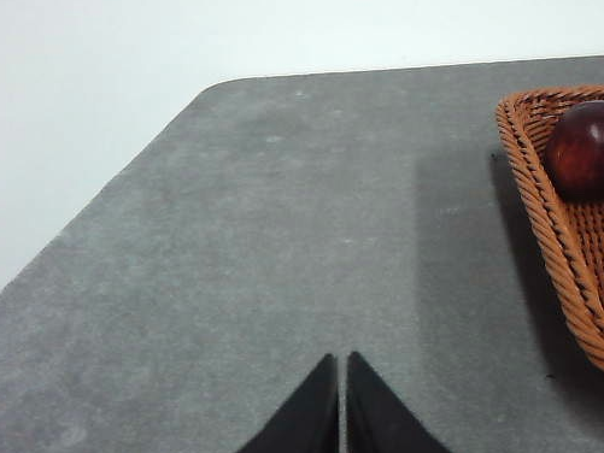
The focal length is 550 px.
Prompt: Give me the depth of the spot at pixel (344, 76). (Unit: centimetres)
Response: About 73.1 cm from the camera.

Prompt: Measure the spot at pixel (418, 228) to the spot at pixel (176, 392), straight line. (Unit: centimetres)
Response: It comes to 19.4 cm.

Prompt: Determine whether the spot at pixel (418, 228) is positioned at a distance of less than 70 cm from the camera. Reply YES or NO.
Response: YES

